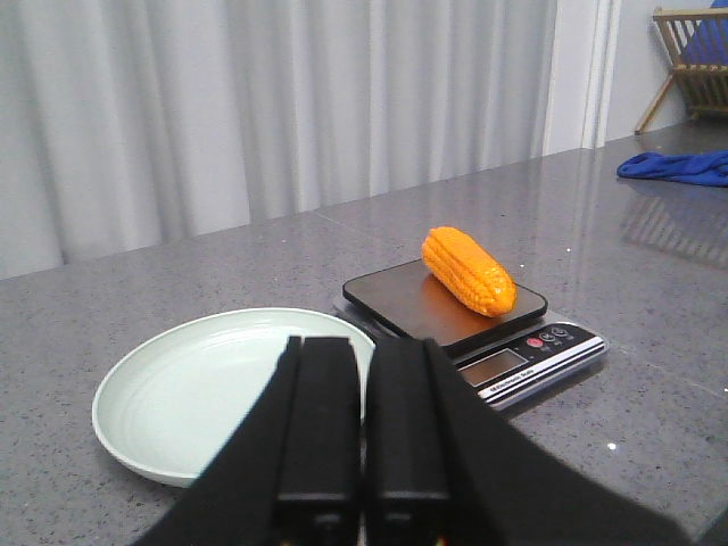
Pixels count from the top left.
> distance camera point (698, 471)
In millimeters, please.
336
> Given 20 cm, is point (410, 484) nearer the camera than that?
Yes
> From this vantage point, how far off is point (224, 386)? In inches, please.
16.8
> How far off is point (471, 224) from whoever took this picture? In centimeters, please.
77.7
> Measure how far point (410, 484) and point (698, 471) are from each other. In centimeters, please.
33.9
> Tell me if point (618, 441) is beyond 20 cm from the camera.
Yes
